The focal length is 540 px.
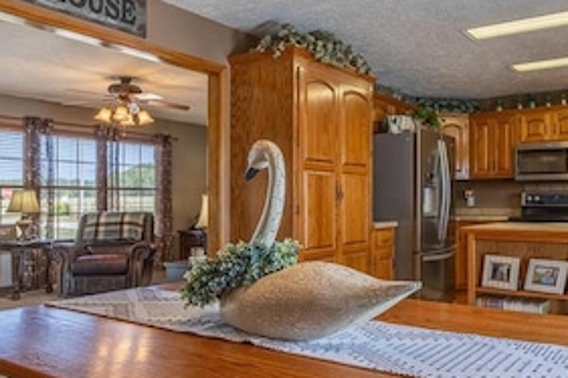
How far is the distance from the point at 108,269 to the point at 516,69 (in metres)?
4.45

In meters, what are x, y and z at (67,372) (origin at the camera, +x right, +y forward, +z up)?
(-0.39, 1.10, -0.34)

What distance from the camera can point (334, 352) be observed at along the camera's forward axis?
44.4 inches

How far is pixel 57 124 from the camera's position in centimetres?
715

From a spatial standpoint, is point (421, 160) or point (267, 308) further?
point (421, 160)

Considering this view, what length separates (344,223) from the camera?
395 cm

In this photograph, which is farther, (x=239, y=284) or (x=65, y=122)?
(x=65, y=122)

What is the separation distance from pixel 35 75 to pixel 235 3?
321 cm

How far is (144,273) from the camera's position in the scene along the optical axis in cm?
637

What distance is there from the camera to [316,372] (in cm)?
101

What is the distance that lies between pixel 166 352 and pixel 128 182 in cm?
695

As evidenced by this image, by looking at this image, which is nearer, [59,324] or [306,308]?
[306,308]

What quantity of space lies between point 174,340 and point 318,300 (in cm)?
37

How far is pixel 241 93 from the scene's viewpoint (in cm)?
372

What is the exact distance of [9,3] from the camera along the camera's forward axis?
264cm

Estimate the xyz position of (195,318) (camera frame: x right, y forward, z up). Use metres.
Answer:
(-0.22, 1.48, -0.34)

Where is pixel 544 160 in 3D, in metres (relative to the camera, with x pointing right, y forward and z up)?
(2.81, 5.40, 0.30)

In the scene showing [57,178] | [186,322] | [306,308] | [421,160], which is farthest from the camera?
[57,178]

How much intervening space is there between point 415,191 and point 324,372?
12.7 ft

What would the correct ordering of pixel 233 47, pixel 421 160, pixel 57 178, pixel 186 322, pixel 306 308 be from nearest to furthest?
pixel 306 308 → pixel 186 322 → pixel 233 47 → pixel 421 160 → pixel 57 178

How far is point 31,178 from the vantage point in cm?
687

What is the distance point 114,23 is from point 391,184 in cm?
271

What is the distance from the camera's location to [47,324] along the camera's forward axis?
4.92 feet
